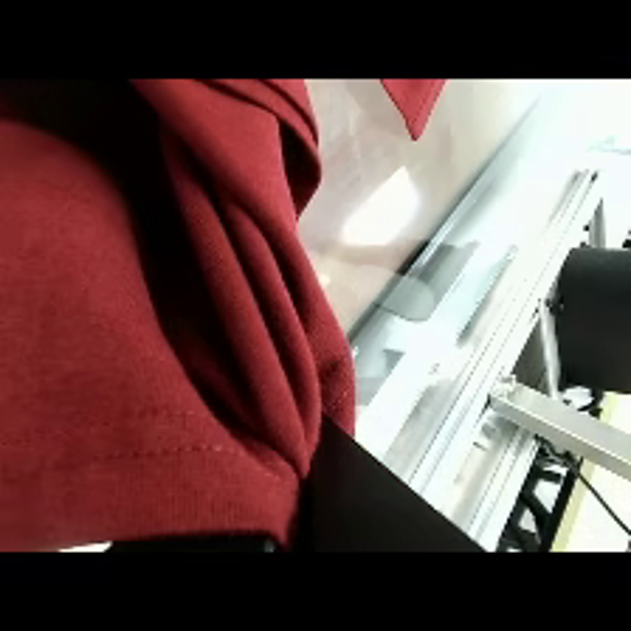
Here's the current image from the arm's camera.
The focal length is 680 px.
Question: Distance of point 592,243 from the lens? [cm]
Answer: 76.1

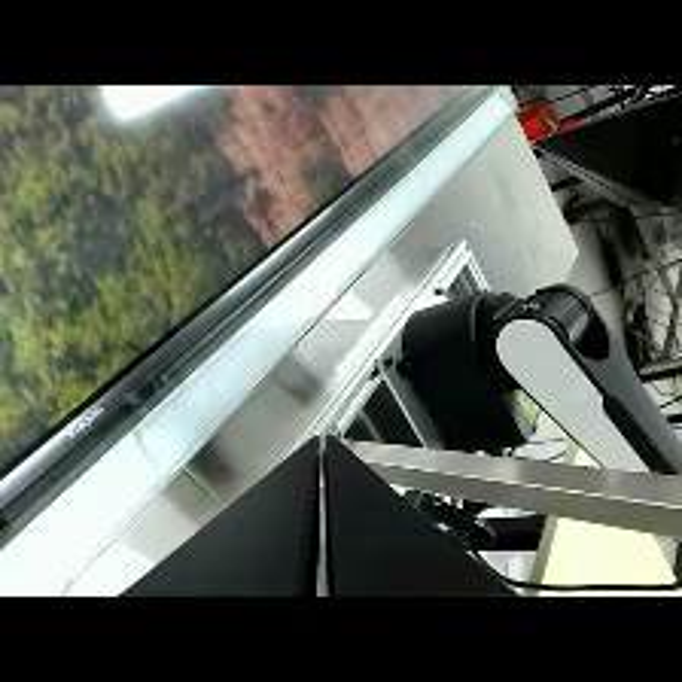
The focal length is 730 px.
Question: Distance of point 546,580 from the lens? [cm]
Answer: 71.8

